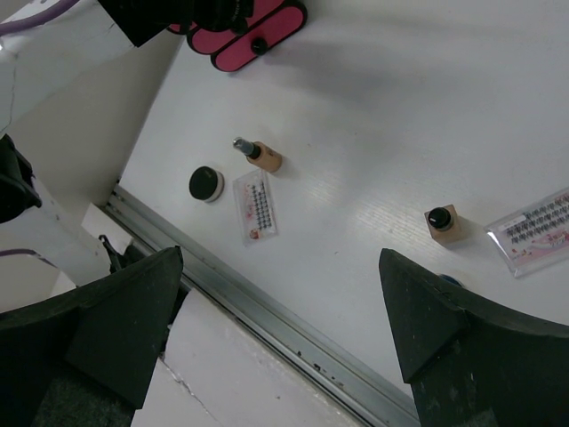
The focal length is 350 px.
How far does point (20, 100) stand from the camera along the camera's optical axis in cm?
30.2

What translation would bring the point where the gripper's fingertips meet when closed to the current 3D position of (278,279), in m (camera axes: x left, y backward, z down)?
(0.015, -0.391, 0.087)

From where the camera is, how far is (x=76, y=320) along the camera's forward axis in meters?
0.078

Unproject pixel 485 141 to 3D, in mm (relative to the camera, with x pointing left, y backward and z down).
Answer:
(-240, -429, -86)

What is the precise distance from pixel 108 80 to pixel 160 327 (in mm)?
777

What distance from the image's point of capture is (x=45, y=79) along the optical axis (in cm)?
30.0

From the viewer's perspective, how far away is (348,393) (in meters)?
0.460

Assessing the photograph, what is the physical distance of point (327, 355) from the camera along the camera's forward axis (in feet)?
1.585

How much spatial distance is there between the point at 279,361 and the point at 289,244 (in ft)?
0.565

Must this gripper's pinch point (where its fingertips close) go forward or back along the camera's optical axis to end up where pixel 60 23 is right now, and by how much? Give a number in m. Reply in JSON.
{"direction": "forward", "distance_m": 0.127}

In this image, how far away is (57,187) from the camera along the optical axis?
751mm

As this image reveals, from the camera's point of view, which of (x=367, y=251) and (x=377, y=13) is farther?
(x=377, y=13)

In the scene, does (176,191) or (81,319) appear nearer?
(81,319)

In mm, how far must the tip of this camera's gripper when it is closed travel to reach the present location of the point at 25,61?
289

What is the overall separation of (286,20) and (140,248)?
512 mm

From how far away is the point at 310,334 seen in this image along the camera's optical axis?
50.1 cm

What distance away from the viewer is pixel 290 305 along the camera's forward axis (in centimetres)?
52.2

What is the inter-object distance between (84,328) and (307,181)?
47.6 centimetres

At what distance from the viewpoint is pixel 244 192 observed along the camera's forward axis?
606mm

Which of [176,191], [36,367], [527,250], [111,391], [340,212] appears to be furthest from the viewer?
[176,191]

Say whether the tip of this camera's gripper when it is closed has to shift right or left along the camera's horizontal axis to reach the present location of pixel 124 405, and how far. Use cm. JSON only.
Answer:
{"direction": "left", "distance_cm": 4.3}

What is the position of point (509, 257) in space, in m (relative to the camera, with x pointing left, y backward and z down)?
(-0.248, -0.393, 0.053)

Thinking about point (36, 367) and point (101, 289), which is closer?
point (36, 367)

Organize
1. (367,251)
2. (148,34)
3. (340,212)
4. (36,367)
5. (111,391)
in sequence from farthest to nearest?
(340,212) > (367,251) > (148,34) > (111,391) > (36,367)

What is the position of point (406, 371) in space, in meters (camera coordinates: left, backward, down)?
(-0.038, -0.114, 0.053)

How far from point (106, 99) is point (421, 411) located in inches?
33.40

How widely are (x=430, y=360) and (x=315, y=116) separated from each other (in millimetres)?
507
